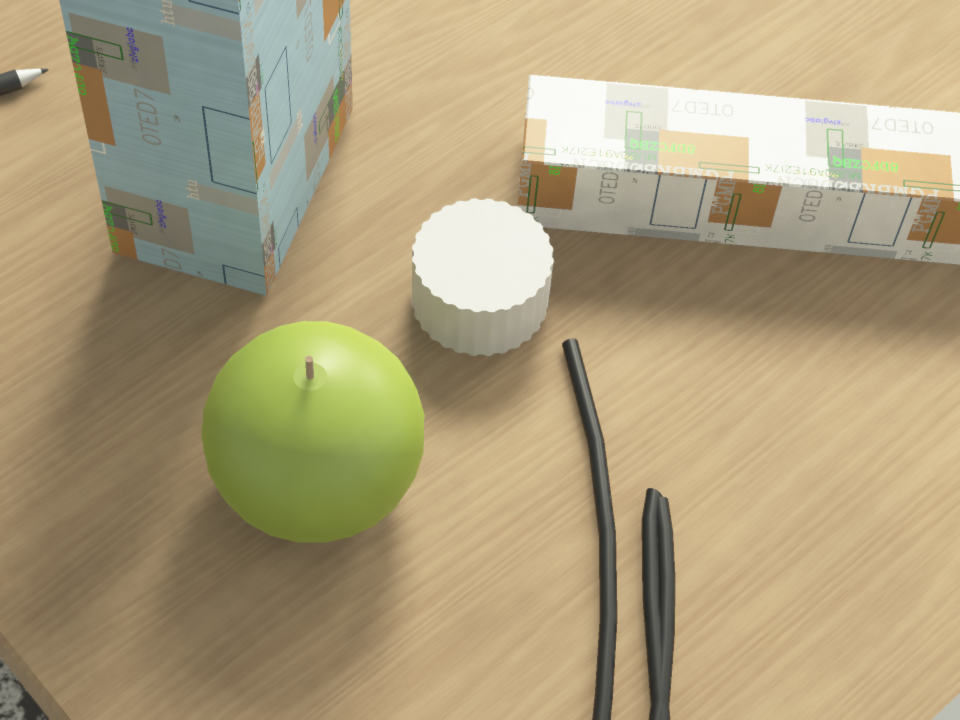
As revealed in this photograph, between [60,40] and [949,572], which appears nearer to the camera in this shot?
[949,572]

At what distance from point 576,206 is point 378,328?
89 millimetres

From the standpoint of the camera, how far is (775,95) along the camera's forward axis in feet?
2.47

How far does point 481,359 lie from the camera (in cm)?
67.4

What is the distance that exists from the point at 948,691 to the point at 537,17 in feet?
1.08

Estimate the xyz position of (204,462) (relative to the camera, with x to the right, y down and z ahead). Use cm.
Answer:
(-9.7, 3.6, 64.6)

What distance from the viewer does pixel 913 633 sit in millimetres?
620

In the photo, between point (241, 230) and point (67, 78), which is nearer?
point (241, 230)

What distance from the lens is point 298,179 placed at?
684 millimetres

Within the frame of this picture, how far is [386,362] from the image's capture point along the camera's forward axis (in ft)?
1.97

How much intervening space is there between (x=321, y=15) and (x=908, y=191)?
0.23 metres

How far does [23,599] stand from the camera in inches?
24.16

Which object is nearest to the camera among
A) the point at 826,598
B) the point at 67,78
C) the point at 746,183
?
the point at 826,598

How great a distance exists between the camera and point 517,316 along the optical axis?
66.0 centimetres

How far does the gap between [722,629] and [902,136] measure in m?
0.20

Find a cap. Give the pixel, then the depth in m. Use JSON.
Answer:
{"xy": [481, 276], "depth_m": 0.660}

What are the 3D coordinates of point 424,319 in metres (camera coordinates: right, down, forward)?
(-0.020, -0.015, 0.674)

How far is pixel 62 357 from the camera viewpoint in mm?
667
